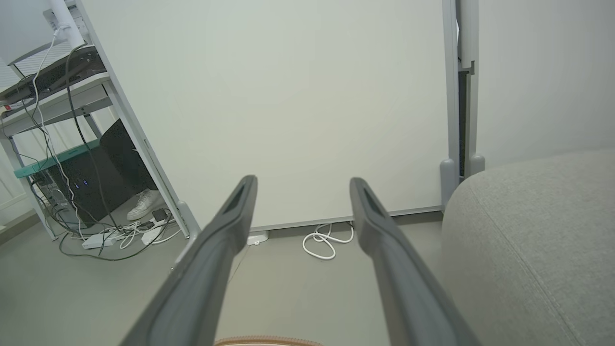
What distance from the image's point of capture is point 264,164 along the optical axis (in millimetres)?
808

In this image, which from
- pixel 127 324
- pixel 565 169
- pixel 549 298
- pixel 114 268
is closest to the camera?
pixel 549 298

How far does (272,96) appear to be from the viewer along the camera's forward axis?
698 millimetres

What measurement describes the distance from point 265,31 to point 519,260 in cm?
69.6

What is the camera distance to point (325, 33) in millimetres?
603

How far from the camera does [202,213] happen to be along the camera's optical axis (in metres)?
0.96

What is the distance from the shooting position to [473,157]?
67.9 cm

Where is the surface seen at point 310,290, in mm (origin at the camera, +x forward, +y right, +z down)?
(710, 16, 359)

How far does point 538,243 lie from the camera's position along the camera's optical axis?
0.26 meters

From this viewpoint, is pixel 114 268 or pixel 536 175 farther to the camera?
pixel 114 268

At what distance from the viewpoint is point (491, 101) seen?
610 mm

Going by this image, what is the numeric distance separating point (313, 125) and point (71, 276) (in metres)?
1.42

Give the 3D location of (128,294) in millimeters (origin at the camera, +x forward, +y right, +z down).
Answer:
(890, -690, 479)

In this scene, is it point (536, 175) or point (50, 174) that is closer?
point (536, 175)

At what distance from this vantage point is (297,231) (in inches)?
38.60

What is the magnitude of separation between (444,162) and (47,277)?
6.321 ft

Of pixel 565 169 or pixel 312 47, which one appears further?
pixel 312 47

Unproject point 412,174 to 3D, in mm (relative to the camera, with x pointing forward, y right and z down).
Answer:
(740, 341, 7)

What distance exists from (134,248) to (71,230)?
2.481ft

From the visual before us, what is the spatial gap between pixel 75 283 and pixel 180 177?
79.5cm

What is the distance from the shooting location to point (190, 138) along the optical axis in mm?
809

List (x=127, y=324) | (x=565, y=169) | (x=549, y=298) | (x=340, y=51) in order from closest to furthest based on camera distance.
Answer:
(x=549, y=298)
(x=565, y=169)
(x=340, y=51)
(x=127, y=324)

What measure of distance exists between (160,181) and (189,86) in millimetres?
564
